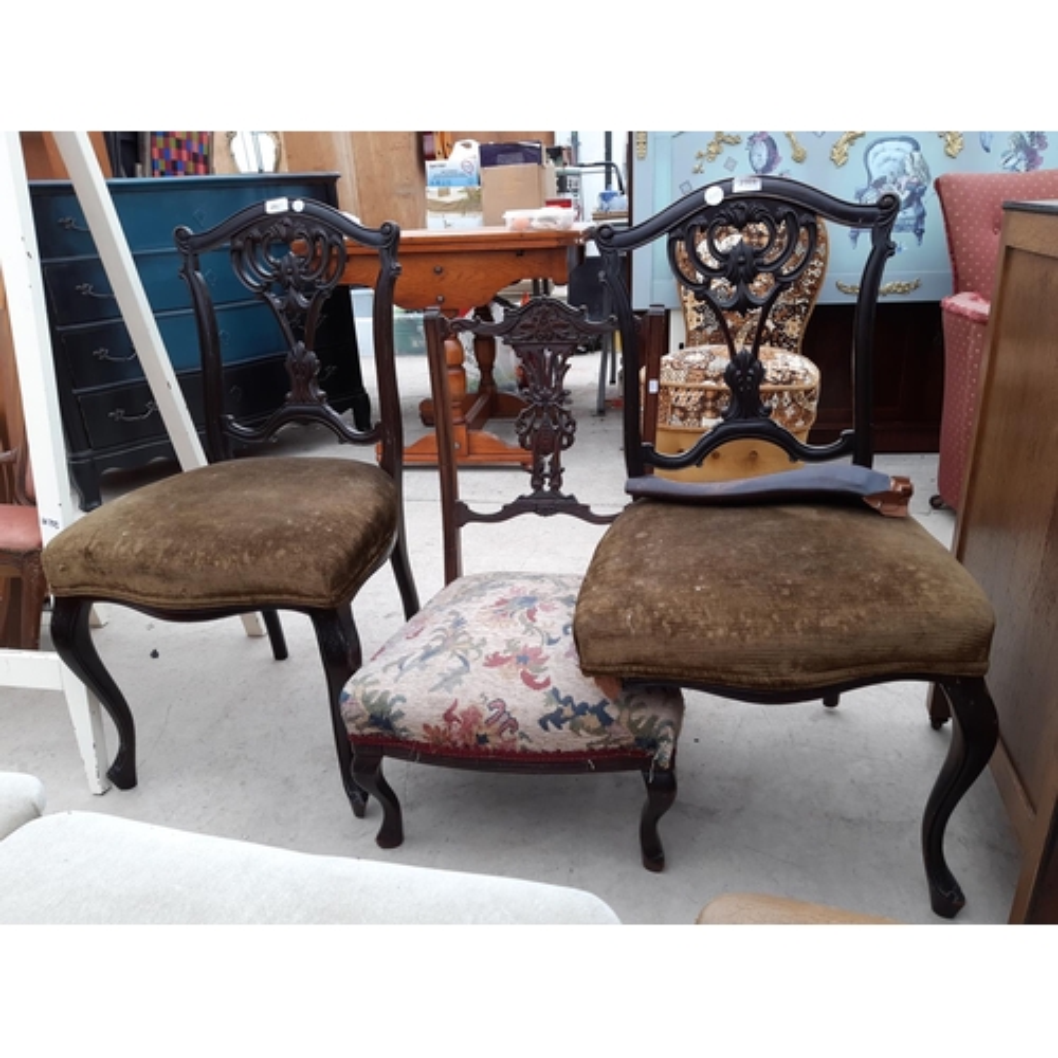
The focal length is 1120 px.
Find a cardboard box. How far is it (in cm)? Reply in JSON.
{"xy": [515, 189], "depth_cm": 316.5}
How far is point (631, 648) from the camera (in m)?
1.246
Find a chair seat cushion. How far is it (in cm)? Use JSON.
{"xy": [777, 597], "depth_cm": 124.0}
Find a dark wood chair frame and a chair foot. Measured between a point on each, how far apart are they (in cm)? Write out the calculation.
Dark wood chair frame: pixel (760, 426), depth ~ 157.1 cm
Chair foot: pixel (957, 783), depth ~ 130.2 cm
Offset in the image plane ~ 47.2 cm
Depth offset = 157.1 - 130.2 = 26.9 cm
Distance = sqrt(offset in the image plane**2 + depth offset**2) = sqrt(47.2**2 + 26.9**2) = 54.3 cm
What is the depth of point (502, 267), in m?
2.723
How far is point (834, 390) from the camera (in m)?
2.949
